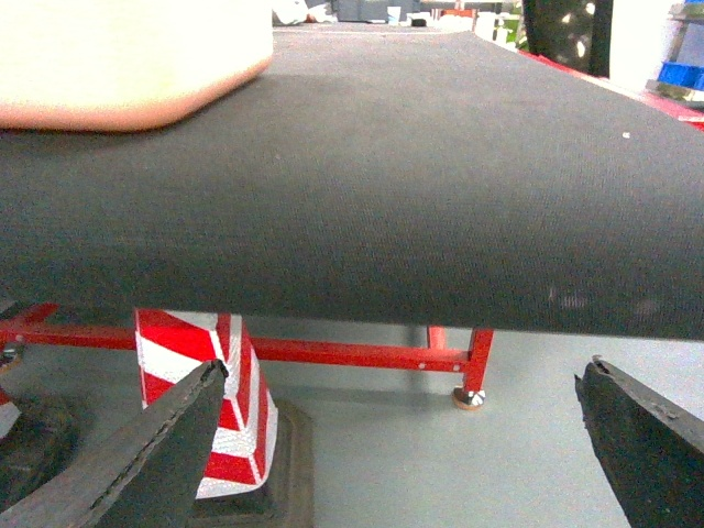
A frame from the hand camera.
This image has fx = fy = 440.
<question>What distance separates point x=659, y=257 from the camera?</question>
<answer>0.190 metres</answer>
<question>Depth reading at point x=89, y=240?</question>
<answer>0.198 metres</answer>
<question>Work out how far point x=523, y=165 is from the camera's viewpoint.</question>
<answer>0.235 metres</answer>
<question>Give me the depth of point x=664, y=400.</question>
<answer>0.083 metres</answer>
